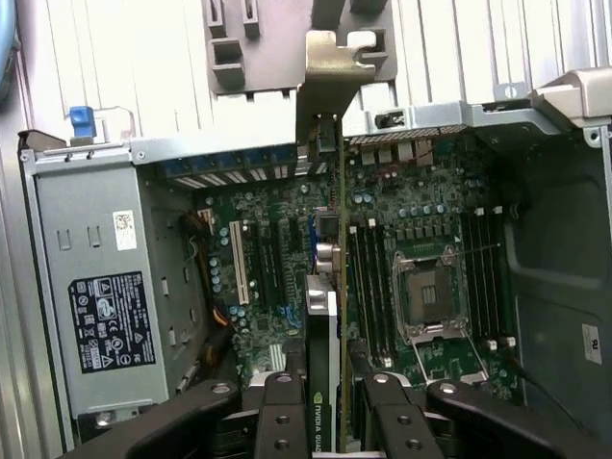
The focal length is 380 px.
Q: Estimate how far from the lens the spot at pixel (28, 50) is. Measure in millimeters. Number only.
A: 414
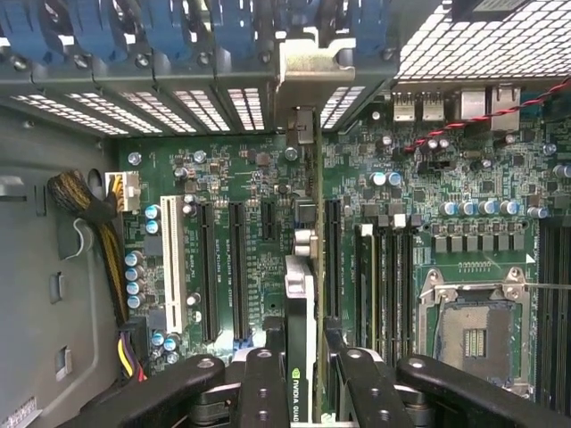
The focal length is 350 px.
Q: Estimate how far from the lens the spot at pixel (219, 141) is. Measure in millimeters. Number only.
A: 225
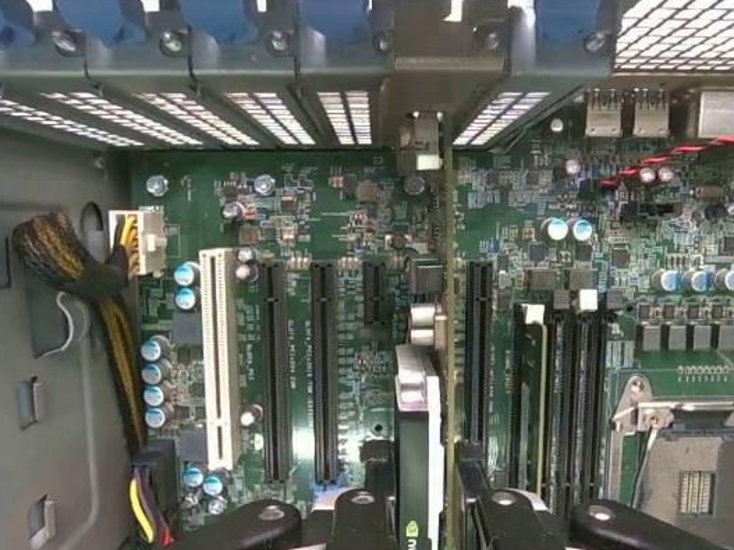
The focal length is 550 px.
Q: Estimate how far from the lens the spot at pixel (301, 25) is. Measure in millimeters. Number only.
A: 104
